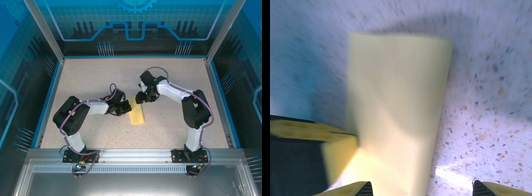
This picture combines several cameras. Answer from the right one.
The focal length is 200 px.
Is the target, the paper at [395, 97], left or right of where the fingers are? left
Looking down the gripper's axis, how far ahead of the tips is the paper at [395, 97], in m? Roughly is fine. around 0.07 m
